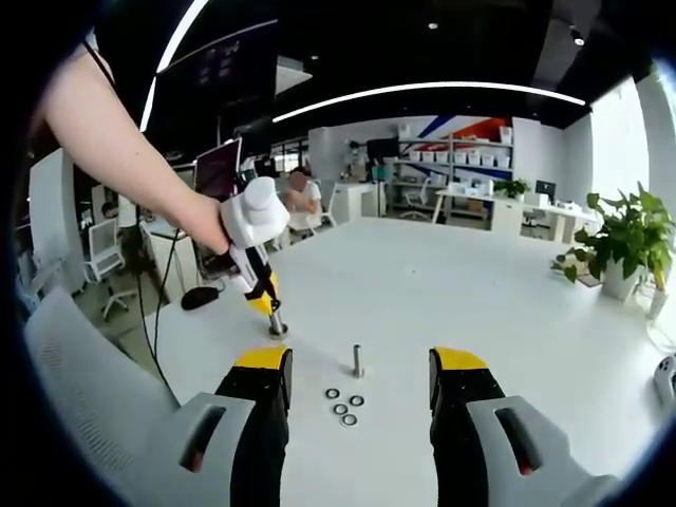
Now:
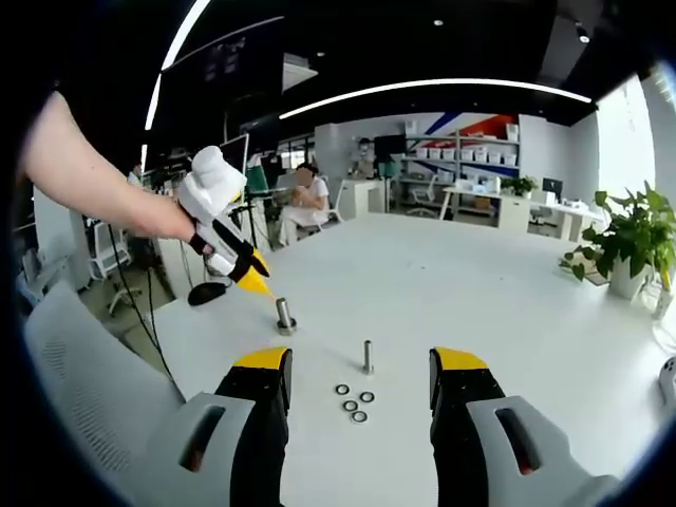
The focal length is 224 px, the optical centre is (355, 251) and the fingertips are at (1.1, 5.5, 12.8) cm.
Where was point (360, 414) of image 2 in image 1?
[350, 417]
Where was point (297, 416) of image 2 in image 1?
[293, 418]
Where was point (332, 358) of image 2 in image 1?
[323, 362]
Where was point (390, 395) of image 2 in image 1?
[380, 399]
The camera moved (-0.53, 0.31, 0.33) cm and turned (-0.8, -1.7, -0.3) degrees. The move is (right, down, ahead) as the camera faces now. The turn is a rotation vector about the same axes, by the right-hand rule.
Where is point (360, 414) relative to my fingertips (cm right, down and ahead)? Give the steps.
Same point in image 1: (350, 417)
Lens distortion: too large to triangulate
Depth by eye ≈ 22.1 cm
Right of the camera ≈ 0.6 cm
Down from the camera ≈ 20.0 cm
Offset = (right, down, depth) − fingertips = (0.6, 20.0, 22.1) − (1.1, 5.5, 12.8) = (-0.5, 14.5, 9.3) cm
Would the fingertips close on that exact spot? no
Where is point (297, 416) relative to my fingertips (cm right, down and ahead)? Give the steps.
Same point in image 1: (293, 418)
Lens distortion: too large to triangulate
Depth by eye ≈ 21.5 cm
Right of the camera ≈ -7.2 cm
Down from the camera ≈ 20.6 cm
Offset = (right, down, depth) − fingertips = (-7.2, 20.6, 21.5) − (1.1, 5.5, 12.8) = (-8.3, 15.1, 8.7) cm
Would the fingertips close on that exact spot? no
